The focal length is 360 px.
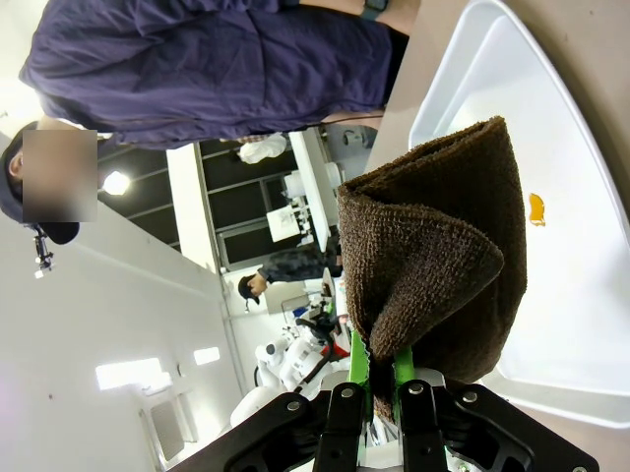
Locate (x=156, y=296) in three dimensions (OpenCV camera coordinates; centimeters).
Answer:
(-158.0, 50.8, 344.7)

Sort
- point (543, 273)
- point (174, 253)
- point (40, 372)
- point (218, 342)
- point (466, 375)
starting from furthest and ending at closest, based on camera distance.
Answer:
point (218, 342)
point (174, 253)
point (40, 372)
point (543, 273)
point (466, 375)

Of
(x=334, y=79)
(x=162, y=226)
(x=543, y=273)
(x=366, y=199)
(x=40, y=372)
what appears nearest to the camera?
(x=366, y=199)

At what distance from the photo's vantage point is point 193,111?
1.871 feet

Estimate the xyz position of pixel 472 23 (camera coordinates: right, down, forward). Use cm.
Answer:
(14.2, -19.5, 24.7)

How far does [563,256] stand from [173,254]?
4534 millimetres

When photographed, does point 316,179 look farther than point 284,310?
No

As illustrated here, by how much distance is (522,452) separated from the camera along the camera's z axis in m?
0.068

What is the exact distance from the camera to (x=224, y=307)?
5.933 meters

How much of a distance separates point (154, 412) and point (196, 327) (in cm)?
186.8

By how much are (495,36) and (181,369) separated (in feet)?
12.453

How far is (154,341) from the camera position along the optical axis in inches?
120.23

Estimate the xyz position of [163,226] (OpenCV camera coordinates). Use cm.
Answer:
(-246.6, -34.8, 574.3)

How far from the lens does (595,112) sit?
17.2cm

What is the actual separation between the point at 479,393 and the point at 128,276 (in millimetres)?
3337

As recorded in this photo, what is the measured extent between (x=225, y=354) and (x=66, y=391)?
12.104 feet

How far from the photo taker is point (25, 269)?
1.595 metres

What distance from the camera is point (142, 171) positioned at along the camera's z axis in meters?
5.751

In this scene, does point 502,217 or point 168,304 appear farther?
point 168,304

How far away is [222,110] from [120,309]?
8.565 ft

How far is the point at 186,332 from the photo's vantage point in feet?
12.979

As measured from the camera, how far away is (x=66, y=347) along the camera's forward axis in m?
1.788

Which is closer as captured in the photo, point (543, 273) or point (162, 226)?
point (543, 273)
